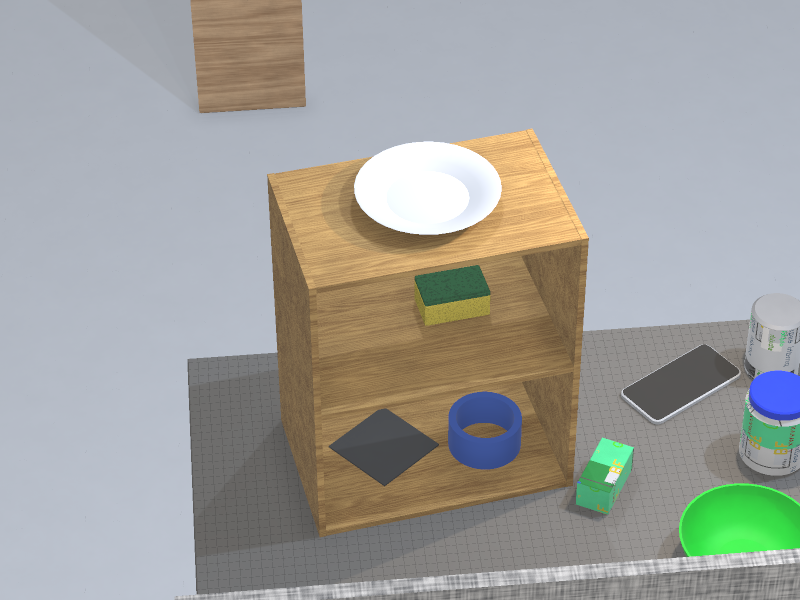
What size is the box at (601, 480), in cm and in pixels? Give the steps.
True size ≈ 9.6 cm
Opposite edges: (588, 507), (621, 444)
Size in the image = √((621 − 588)² + (507 − 444)²) = 71 px
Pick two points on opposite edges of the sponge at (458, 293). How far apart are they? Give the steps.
True size ≈ 9.1 cm
Opposite edges: (416, 301), (488, 289)
Size in the image = √((488 − 416)² + (301 − 289)²) = 73 px
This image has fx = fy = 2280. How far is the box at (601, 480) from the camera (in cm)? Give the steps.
Depth = focal length × true size / size in the image = 2280 × 9.6 / 71 = 308.3 cm
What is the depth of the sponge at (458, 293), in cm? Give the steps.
Depth = focal length × true size / size in the image = 2280 × 9.1 / 73 = 284.2 cm
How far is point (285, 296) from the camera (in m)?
2.791
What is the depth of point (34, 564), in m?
4.039
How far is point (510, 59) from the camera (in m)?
5.162
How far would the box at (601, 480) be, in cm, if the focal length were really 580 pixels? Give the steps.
Depth = focal length × true size / size in the image = 580 × 9.6 / 71 = 78.4 cm
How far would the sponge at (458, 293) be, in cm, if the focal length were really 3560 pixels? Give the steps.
Depth = focal length × true size / size in the image = 3560 × 9.1 / 73 = 443.8 cm
